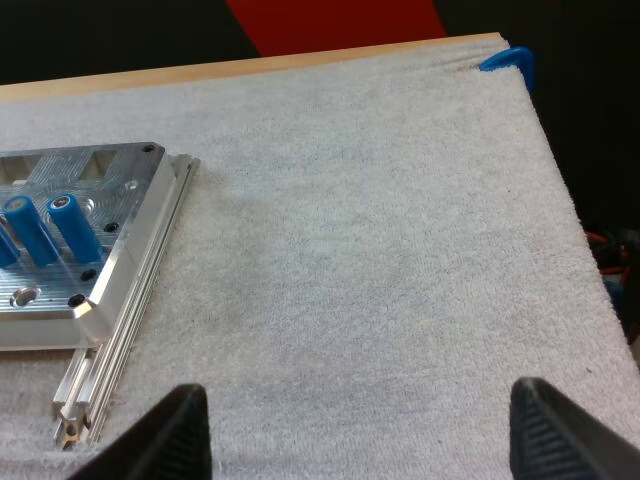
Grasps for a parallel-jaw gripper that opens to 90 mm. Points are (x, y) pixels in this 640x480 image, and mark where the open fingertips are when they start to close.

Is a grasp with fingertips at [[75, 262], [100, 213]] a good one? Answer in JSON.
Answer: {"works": true}

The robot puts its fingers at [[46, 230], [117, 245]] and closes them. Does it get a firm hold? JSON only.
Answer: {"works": false, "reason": "blocked"}

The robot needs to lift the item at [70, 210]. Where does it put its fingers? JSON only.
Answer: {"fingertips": [[62, 269], [98, 208]]}

